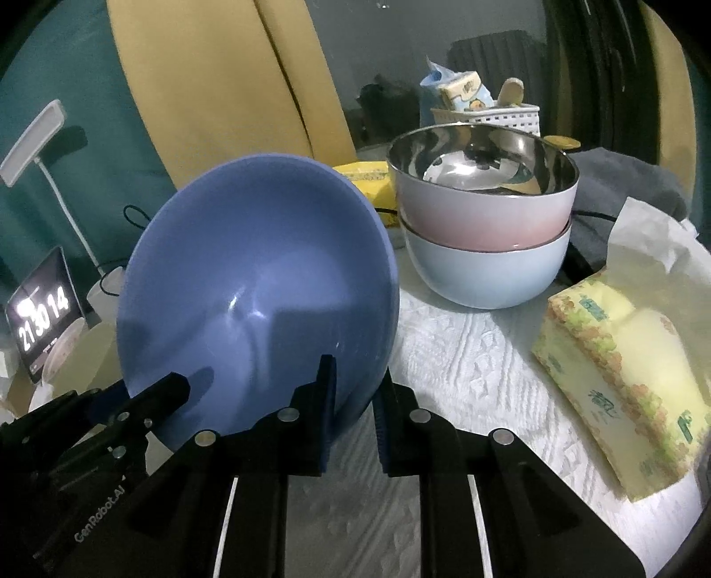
| viewer distance to pixel column 445, row 80 | 20 cm. |
| greater camera distance (pixel column 199, row 427, pixel column 225, row 219) | Pixel column 225, row 219. |
| depth to pixel column 220, row 317 | 18 cm. |
